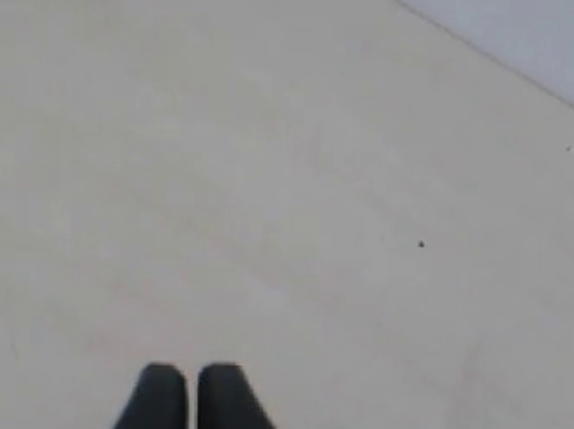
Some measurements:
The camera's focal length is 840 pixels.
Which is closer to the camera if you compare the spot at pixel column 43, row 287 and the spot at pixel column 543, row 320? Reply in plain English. the spot at pixel column 43, row 287
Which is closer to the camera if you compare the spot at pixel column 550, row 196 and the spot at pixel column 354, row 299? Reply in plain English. the spot at pixel column 354, row 299
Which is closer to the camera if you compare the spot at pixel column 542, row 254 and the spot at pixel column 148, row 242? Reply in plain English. the spot at pixel column 148, row 242
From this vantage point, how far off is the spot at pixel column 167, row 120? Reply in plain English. The camera is 49.5 centimetres from the spot at pixel column 167, row 120.
